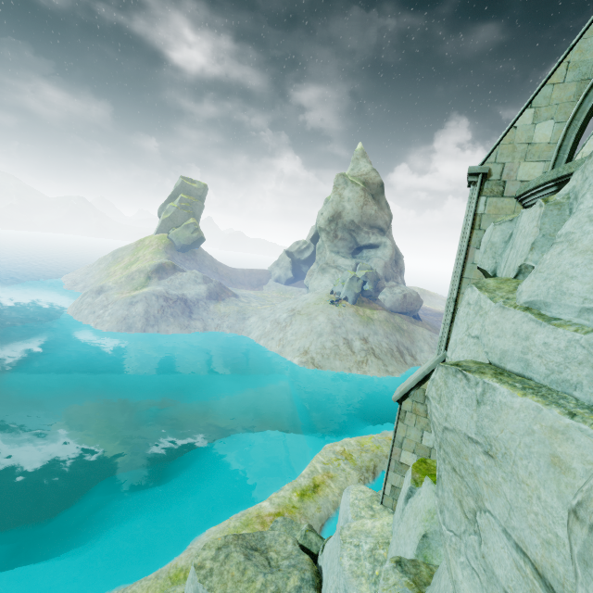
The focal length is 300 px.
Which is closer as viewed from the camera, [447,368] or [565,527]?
[565,527]

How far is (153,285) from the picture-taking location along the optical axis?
44719 millimetres

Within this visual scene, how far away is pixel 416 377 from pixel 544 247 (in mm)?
5733

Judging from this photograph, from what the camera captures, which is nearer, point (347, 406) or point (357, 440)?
point (357, 440)

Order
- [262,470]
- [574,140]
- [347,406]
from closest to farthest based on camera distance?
[574,140] → [262,470] → [347,406]

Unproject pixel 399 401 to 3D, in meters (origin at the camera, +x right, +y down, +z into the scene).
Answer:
(3.08, 3.14, 8.84)

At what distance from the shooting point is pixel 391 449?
9078 mm

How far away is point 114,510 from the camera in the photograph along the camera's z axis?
54.4 feet

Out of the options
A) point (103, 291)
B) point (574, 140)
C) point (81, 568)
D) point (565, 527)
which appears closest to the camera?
point (565, 527)

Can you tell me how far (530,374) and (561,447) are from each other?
55 centimetres

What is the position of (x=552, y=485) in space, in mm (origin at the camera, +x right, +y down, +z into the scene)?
(1328, 978, 1537)

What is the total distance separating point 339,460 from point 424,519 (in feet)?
45.9

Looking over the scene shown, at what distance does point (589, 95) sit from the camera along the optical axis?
6344 mm

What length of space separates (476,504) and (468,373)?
97 cm

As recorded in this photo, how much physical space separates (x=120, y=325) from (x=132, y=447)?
698 inches

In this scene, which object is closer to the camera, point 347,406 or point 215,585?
point 215,585

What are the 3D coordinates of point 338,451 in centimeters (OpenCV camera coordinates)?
(277, 1020, 1948)

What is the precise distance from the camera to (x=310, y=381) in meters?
32.3

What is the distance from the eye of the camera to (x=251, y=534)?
9.03m

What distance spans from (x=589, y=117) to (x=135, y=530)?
21862 millimetres

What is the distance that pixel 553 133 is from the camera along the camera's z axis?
22.0 feet

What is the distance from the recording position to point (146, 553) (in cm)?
1301

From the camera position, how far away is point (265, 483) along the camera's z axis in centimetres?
1767
